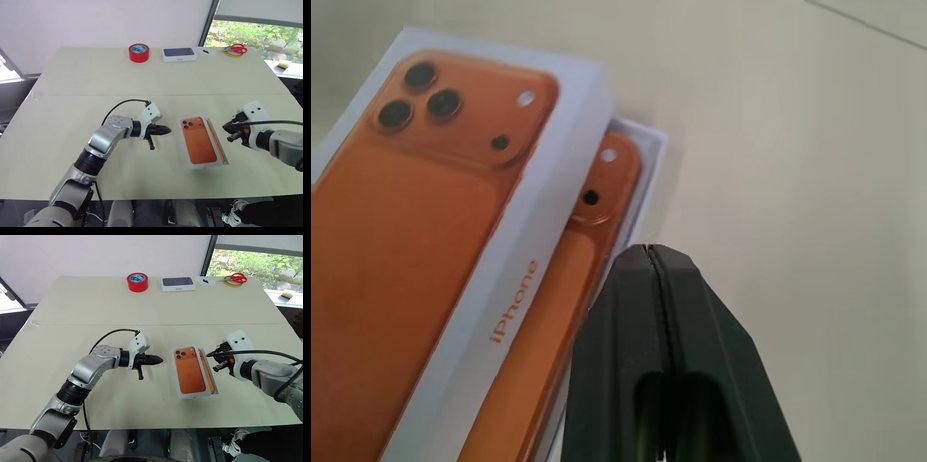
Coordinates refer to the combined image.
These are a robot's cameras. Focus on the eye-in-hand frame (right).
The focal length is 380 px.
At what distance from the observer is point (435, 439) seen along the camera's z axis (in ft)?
0.331

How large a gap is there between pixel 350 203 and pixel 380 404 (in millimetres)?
57

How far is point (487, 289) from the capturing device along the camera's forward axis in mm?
101

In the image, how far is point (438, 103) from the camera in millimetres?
119

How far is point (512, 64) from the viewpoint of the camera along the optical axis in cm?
12.0

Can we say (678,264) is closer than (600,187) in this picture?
Yes

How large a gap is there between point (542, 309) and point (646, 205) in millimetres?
53

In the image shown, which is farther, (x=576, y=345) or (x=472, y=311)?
(x=472, y=311)

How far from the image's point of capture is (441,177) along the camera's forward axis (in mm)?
113

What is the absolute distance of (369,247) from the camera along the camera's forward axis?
106 millimetres

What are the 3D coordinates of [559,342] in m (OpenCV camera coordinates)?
(-0.018, 0.037, 0.125)

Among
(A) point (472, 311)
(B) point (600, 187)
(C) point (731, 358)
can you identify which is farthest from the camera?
(B) point (600, 187)

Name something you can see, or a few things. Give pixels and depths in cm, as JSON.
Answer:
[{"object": "white box", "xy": [647, 160], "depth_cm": 14.8}, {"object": "phone", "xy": [600, 207], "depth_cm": 13.8}]

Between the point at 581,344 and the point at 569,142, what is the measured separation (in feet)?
0.236

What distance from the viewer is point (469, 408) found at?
10.9 cm

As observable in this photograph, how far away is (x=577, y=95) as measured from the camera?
0.396ft

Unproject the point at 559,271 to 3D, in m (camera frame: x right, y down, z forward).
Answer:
(-0.019, 0.014, 0.132)

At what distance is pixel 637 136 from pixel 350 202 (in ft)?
0.326
